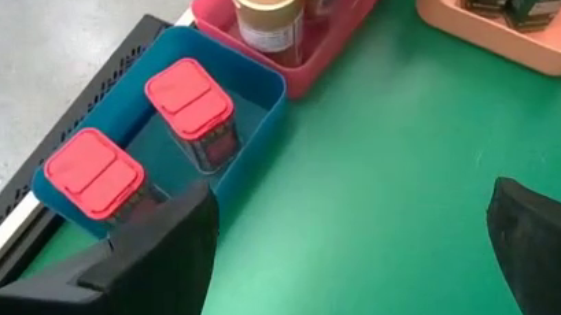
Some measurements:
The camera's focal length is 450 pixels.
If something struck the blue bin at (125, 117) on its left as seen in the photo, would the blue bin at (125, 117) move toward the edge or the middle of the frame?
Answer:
the middle
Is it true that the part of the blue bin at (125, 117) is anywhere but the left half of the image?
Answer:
no
